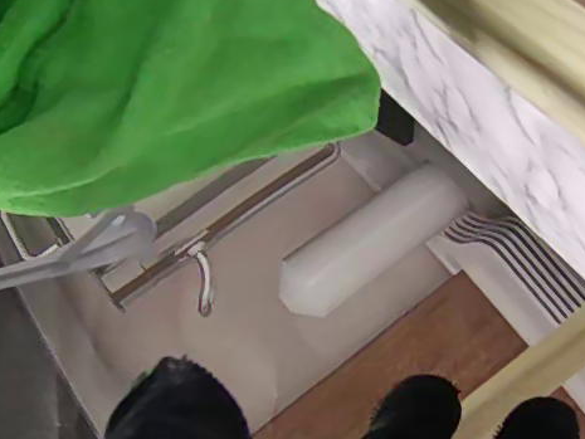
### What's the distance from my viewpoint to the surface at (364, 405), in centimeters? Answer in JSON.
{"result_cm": 48.3}

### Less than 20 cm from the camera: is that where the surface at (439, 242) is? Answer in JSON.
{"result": false}

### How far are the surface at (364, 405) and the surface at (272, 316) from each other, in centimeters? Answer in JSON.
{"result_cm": 10.4}

